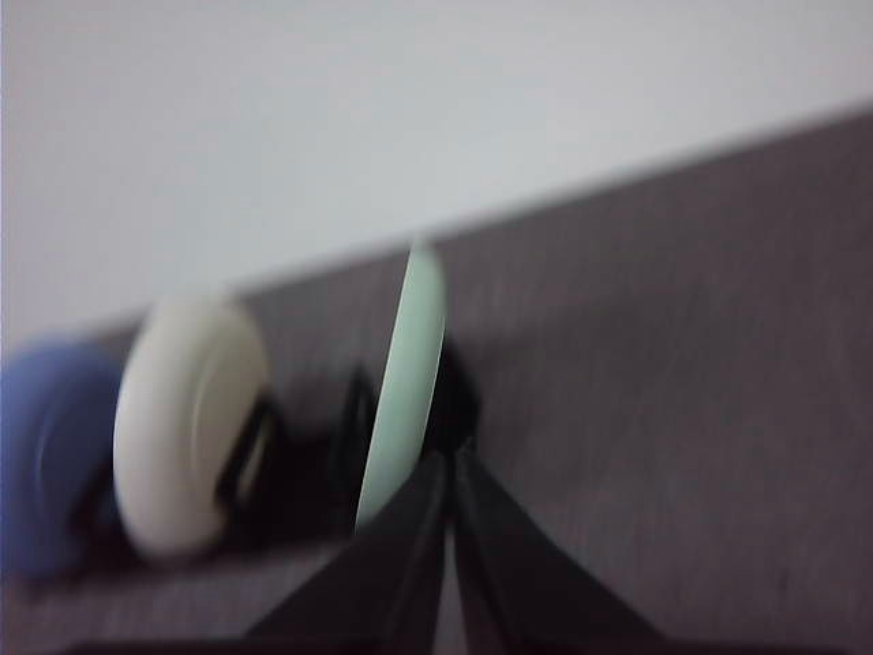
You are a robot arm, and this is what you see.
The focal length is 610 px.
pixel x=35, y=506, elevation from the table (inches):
4.4
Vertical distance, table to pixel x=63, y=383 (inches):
6.3
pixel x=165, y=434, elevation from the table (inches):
5.7
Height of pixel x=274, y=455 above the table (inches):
1.0
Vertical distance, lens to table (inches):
13.4
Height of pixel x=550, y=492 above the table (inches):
0.0
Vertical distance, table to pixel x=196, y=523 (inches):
3.1
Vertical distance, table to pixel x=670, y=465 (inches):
0.0
